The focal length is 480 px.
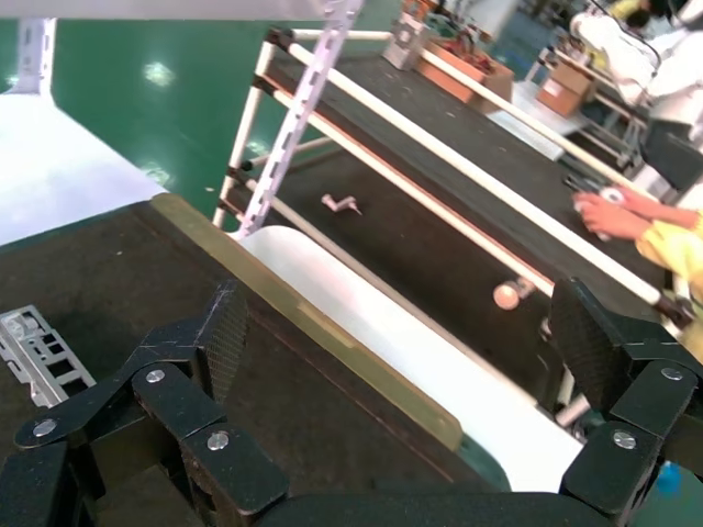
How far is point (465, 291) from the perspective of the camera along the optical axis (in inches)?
60.62

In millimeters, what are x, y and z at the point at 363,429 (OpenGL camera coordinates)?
(11, -160, -458)

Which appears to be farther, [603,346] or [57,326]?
[57,326]

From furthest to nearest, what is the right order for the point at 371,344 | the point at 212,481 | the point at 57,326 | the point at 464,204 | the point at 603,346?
the point at 464,204 > the point at 371,344 > the point at 57,326 > the point at 603,346 > the point at 212,481

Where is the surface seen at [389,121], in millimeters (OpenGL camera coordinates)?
(87, 321, -1080)

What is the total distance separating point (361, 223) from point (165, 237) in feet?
3.311

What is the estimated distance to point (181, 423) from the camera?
0.091m

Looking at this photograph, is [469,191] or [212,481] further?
[469,191]

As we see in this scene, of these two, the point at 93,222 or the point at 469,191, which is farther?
the point at 469,191

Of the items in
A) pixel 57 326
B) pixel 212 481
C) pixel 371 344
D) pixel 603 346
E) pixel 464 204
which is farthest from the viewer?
pixel 464 204

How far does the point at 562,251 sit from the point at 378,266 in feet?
1.741

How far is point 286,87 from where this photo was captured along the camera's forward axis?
111.5 cm

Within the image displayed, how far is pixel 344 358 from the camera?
511mm

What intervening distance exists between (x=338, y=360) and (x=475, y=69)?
4.732 ft

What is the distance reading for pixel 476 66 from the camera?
171.4 cm

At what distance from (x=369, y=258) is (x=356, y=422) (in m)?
0.964

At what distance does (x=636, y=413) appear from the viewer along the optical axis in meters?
0.088

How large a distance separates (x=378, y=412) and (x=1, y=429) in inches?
12.06

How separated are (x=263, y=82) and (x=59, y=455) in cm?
116.3

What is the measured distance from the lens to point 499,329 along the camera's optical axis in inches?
58.85

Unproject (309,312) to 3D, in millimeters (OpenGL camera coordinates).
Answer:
(-47, -55, -537)

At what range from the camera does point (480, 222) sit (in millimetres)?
1033

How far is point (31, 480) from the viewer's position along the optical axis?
0.264ft
